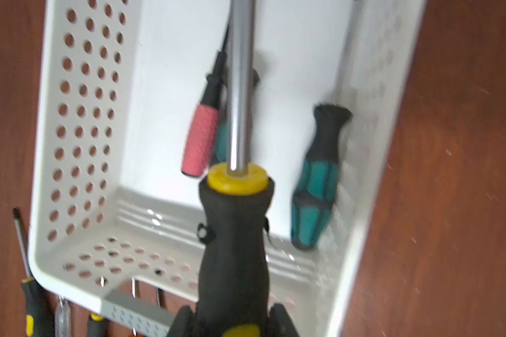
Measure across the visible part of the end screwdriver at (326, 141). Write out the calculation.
Real size ≈ 17.0 cm
Opposite edges: (300, 248), (362, 0)
Apparent size = √((362 - 300)² + (248 - 0)²) = 256 px
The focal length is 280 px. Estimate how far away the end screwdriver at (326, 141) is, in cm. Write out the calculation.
Distance from the camera = focal length × real size / apparent size = 280 × 17.0 / 256 = 18.6 cm
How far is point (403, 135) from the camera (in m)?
0.201
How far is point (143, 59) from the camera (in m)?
0.250
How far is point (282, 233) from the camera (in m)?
0.230
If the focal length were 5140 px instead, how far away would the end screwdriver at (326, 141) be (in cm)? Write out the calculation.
Distance from the camera = focal length × real size / apparent size = 5140 × 17.0 / 256 = 341.3 cm
